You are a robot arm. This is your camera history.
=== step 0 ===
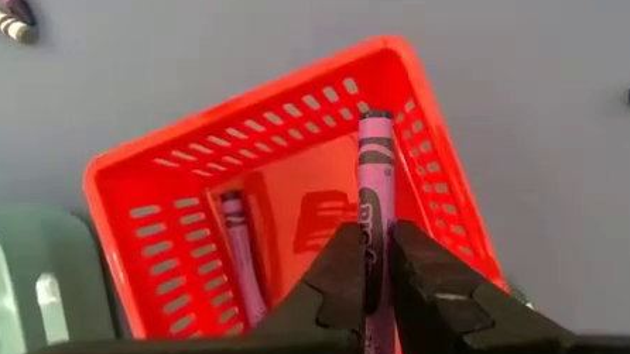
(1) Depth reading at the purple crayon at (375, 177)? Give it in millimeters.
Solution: 102
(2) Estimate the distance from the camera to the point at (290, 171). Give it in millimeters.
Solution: 192
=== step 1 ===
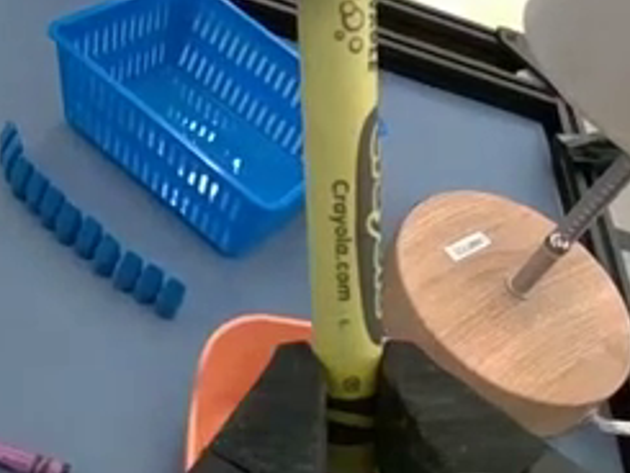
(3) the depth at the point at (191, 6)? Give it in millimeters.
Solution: 489
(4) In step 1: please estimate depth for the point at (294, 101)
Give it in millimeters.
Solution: 479
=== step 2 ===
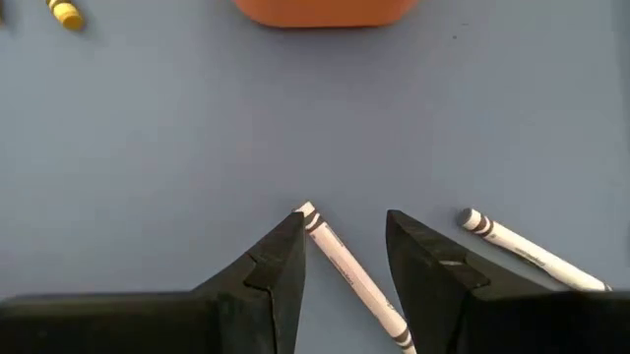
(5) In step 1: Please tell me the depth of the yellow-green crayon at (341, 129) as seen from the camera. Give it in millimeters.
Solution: 92
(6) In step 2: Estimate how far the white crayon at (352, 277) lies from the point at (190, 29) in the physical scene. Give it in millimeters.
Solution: 132
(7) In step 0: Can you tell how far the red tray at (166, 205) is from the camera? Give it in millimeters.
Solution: 177
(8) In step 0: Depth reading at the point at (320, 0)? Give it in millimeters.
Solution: 191
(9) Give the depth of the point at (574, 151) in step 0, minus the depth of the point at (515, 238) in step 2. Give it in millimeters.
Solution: 31
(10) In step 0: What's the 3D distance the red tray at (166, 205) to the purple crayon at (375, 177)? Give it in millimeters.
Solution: 103
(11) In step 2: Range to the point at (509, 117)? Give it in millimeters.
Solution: 152
